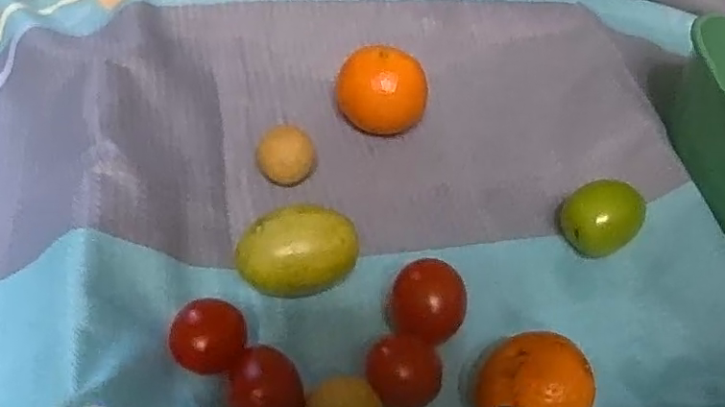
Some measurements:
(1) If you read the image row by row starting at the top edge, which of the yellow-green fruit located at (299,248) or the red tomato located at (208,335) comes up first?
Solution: The yellow-green fruit
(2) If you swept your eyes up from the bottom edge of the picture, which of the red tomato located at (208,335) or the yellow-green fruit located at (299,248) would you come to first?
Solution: The red tomato
